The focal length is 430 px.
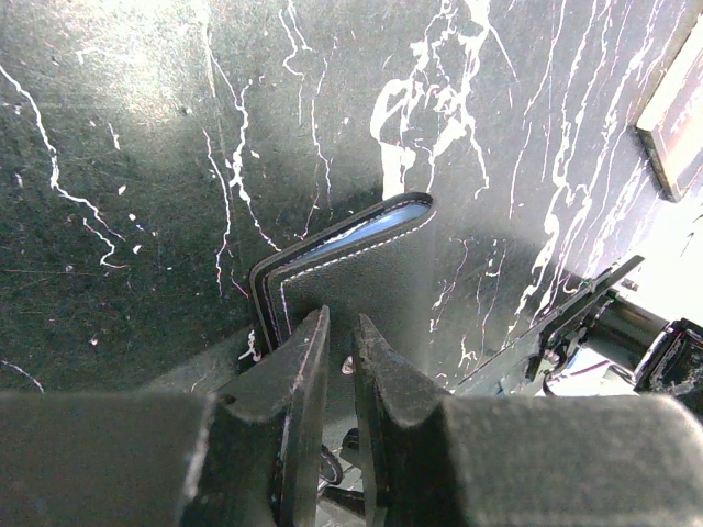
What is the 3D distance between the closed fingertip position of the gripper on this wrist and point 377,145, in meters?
0.063

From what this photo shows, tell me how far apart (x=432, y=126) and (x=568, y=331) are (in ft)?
1.062

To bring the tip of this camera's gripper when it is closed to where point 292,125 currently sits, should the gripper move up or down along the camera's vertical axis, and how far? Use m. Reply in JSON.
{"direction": "up", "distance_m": 0.060}

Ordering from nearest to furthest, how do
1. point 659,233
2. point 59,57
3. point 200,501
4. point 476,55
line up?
point 200,501, point 59,57, point 476,55, point 659,233

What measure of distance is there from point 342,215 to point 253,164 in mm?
42

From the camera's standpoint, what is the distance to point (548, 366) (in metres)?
0.420

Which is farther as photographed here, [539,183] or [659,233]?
[659,233]

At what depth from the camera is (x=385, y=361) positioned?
0.323 feet

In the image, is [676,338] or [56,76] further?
[676,338]

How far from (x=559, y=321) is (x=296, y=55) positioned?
361mm

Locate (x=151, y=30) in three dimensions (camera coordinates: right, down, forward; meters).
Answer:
(-0.042, -0.052, 0.093)

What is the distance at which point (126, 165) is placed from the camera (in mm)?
103

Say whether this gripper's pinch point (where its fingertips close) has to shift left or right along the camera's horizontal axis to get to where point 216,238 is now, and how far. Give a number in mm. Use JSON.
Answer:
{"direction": "left", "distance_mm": 36}

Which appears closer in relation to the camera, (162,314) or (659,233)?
(162,314)

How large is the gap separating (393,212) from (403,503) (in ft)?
0.381

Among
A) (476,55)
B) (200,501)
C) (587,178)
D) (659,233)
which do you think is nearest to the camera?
(200,501)

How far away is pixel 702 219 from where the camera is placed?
22.93 inches

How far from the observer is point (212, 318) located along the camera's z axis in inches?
5.52

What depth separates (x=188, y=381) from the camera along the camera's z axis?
5.75 inches

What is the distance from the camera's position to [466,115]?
0.570 ft

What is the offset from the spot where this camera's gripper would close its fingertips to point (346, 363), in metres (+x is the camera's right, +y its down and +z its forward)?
(0.003, 0.019, 0.020)

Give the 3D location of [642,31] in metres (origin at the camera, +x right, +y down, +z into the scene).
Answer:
(0.165, -0.130, 0.236)

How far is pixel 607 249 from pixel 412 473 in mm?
420

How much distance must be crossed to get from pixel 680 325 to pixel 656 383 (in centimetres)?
5.6

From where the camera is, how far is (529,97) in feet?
0.644

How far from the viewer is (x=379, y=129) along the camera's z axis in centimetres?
14.8

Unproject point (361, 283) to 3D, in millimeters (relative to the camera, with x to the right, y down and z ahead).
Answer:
(6, 6, 152)
